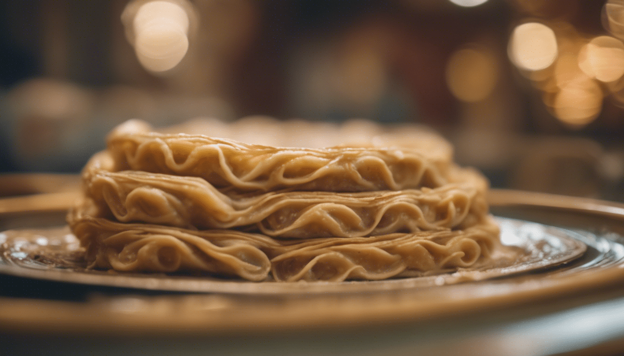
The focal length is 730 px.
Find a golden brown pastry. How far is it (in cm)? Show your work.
Position in the image: (280, 207)
Endpoints: (81, 204), (489, 217)
Size in the image = √((489 − 81)² + (217 − 204)²) = 408 px
Real size ≈ 12.7 cm
Distance from the camera = focal length × real size ÷ size in the image = 730 × 12.7 ÷ 408 = 22.7 cm
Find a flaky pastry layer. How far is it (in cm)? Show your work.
Position in the image: (277, 253)
Endpoints: (81, 240), (490, 253)
Size in the image = √((490 − 81)² + (253 − 240)²) = 409 px
Real size ≈ 12.3 cm
Distance from the camera = focal length × real size ÷ size in the image = 730 × 12.3 ÷ 409 = 22.0 cm
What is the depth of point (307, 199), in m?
0.223
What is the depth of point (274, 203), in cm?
22.0
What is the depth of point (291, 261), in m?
0.218
